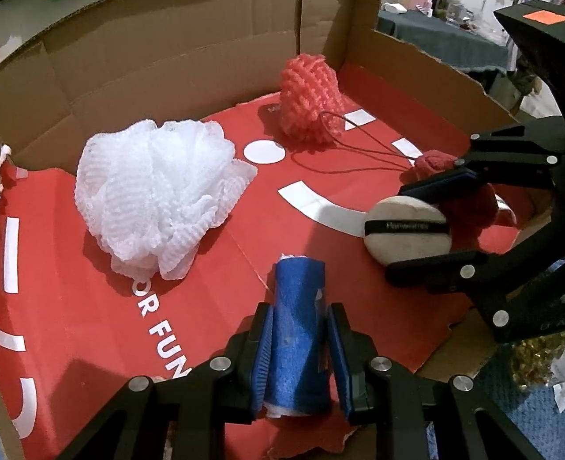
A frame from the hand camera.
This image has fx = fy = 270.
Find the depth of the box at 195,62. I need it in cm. 18.5 cm
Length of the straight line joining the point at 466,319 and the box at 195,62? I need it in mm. 261 mm
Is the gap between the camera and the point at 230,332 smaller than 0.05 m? no
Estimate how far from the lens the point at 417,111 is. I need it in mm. 216 mm
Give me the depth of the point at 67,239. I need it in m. 0.143 m
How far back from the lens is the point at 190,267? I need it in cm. 14.5 cm
